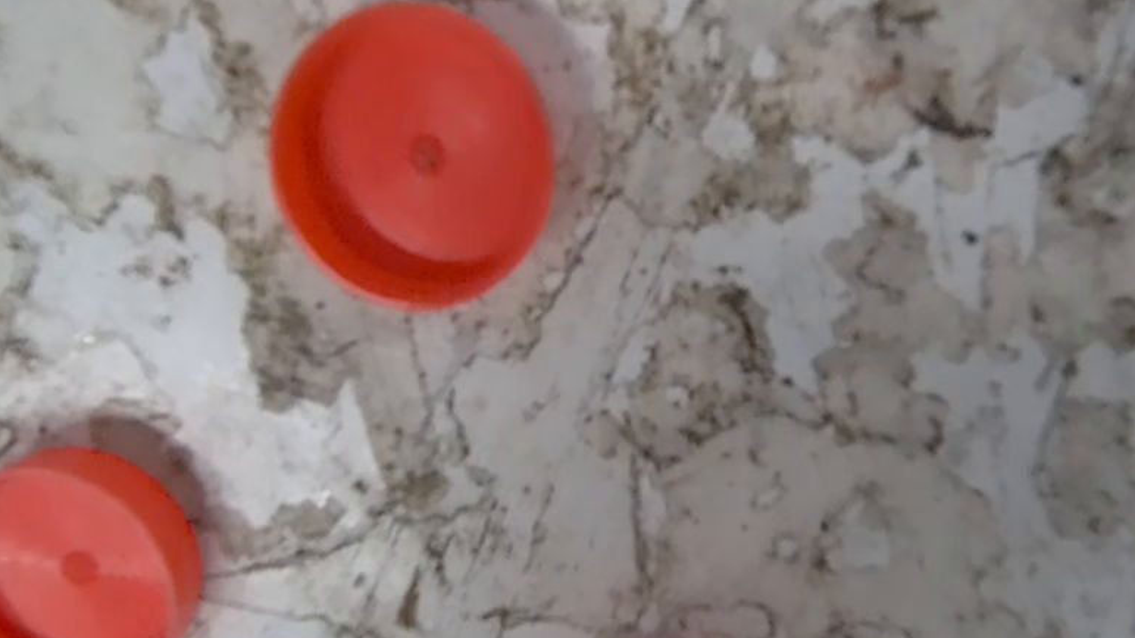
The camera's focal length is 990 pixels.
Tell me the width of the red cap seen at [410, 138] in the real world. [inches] 1.0 inches
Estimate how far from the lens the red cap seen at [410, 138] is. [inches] 3.8 inches
